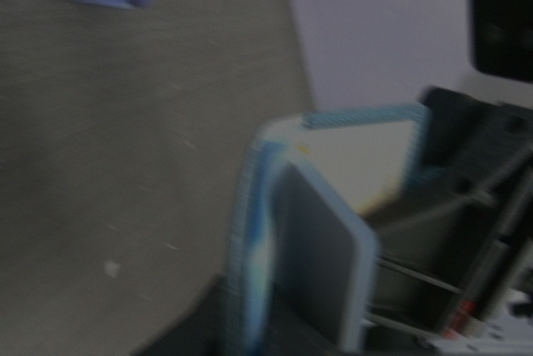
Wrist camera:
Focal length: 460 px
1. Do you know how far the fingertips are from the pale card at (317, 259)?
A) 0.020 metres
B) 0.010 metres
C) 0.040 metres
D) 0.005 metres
C
